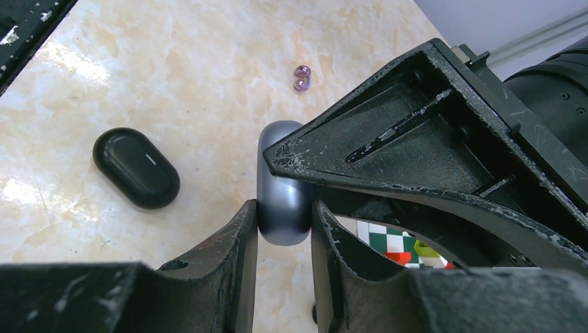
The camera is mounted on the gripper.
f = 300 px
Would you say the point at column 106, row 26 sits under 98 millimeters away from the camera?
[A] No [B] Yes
[A] No
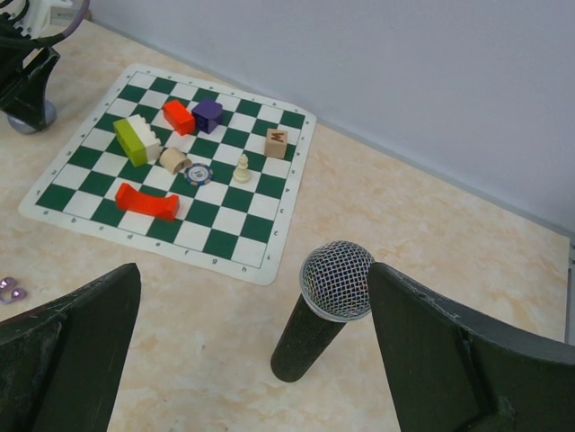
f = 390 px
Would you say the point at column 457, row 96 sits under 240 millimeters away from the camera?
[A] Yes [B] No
[B] No
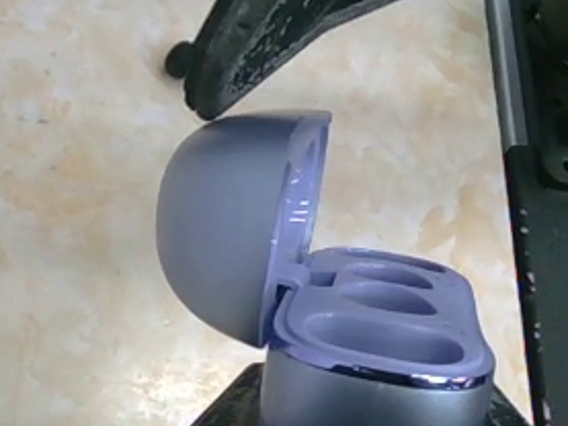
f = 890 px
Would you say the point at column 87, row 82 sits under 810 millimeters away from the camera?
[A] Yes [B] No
[A] Yes
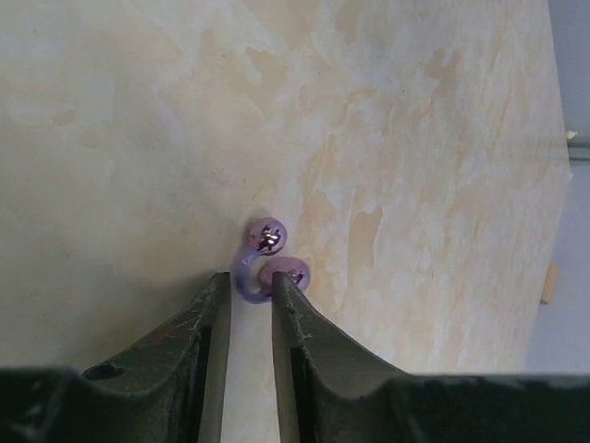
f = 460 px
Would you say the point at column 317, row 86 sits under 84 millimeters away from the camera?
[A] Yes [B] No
[B] No
